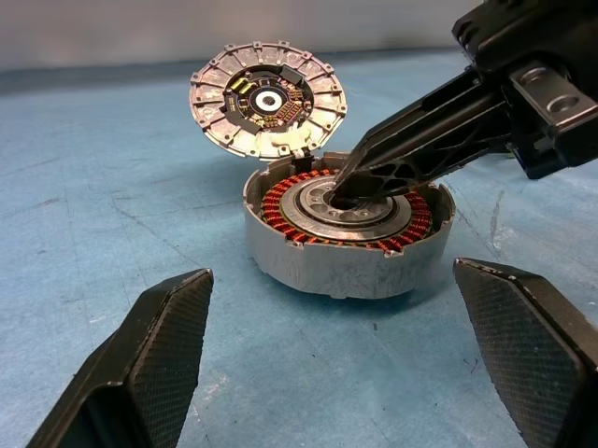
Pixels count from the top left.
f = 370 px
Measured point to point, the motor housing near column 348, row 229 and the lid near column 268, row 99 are 11 centimeters apart.
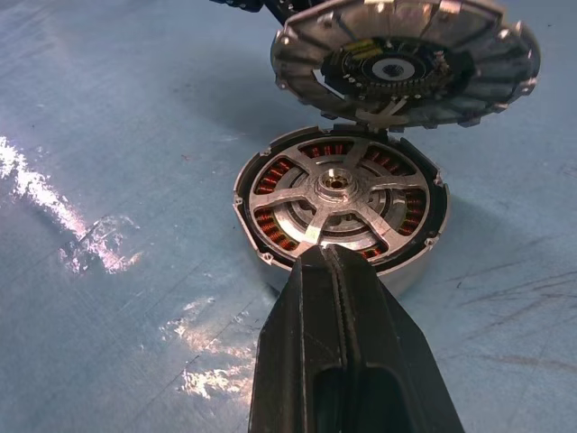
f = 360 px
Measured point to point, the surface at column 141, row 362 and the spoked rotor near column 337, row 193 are 11 centimeters apart.
